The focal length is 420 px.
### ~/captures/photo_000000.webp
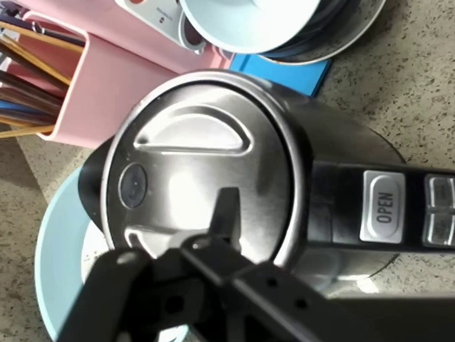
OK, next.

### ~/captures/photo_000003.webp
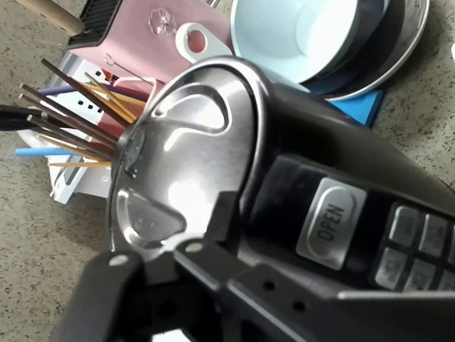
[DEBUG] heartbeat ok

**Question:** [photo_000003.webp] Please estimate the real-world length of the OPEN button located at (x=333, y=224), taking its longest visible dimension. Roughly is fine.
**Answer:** 3 cm

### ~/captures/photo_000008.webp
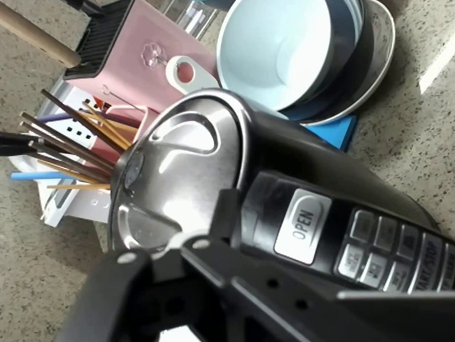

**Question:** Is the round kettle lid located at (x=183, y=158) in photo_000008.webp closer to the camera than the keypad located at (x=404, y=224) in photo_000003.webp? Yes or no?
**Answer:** no

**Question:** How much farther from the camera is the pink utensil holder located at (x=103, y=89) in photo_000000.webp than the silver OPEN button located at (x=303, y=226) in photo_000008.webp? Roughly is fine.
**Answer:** 19 cm

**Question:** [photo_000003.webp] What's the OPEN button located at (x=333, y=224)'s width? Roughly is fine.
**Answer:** 2 cm

